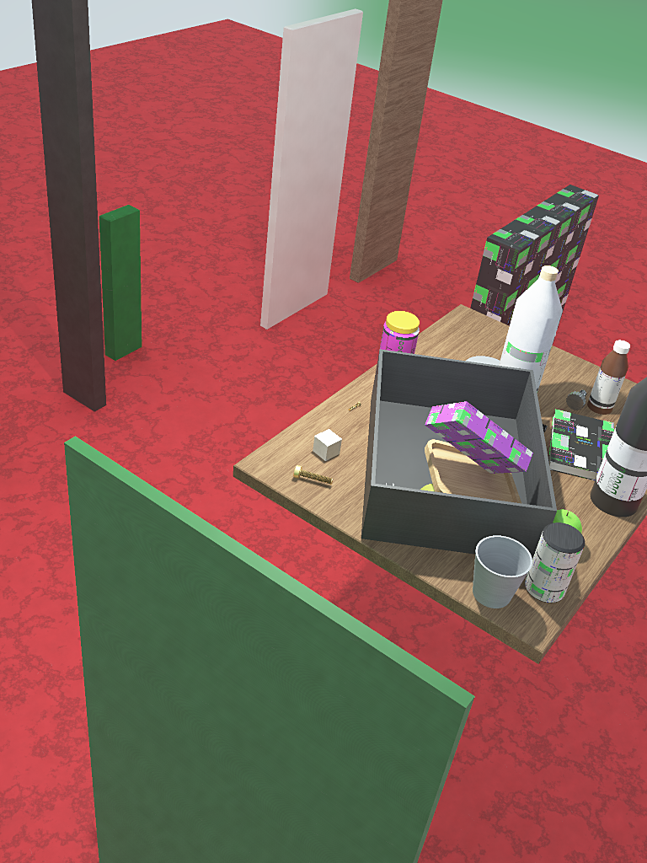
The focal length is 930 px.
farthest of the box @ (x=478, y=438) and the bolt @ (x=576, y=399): the bolt
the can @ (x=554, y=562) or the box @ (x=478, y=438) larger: the box
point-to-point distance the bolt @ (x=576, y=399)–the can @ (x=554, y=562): 2 ft
